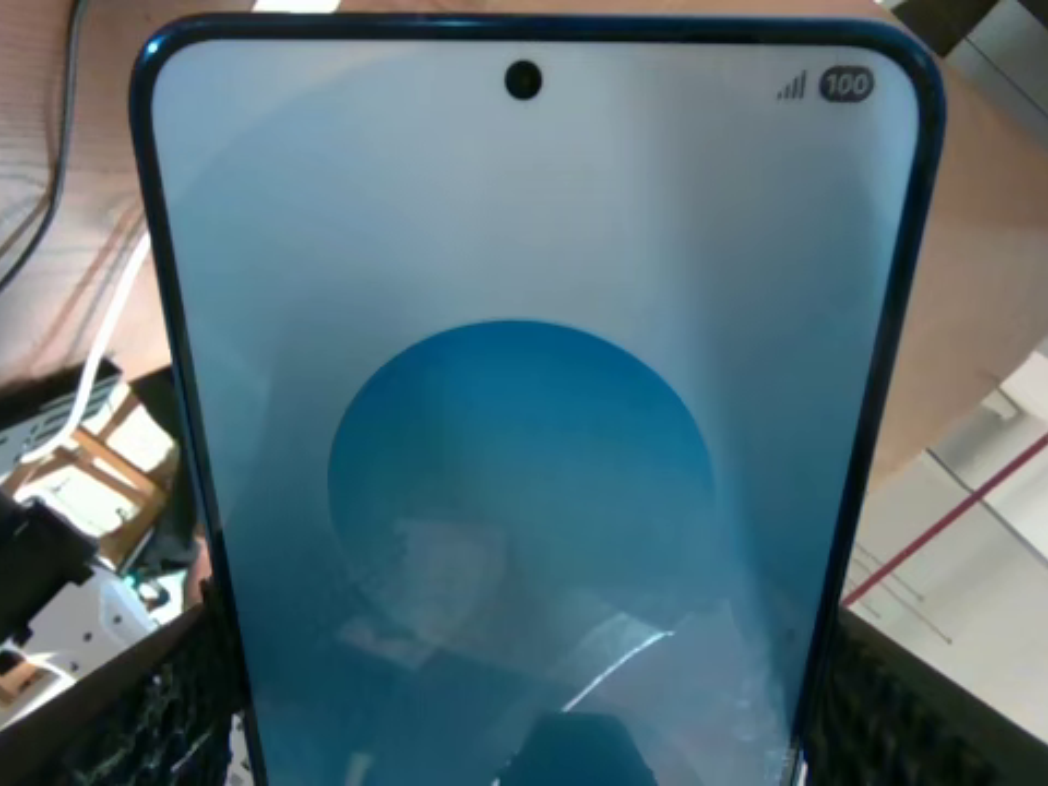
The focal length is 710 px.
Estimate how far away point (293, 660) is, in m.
0.093
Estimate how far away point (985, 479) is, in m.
3.310
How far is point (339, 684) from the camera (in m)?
0.095
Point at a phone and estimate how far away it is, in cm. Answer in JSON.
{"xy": [536, 236], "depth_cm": 7.1}
